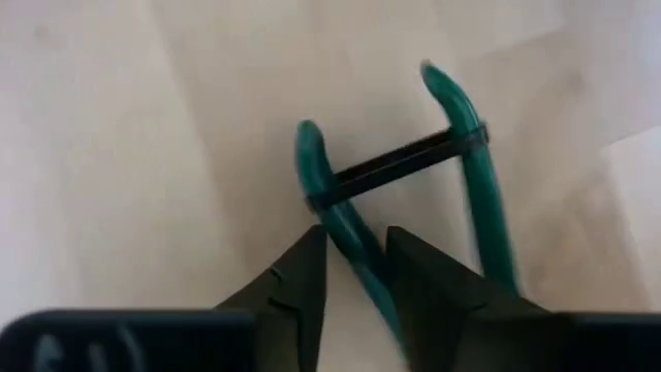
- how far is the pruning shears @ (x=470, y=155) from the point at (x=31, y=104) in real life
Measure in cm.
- Approximately 13.1 cm.
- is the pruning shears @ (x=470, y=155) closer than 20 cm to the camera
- yes
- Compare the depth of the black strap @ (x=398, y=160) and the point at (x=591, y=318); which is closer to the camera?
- It's the point at (x=591, y=318).
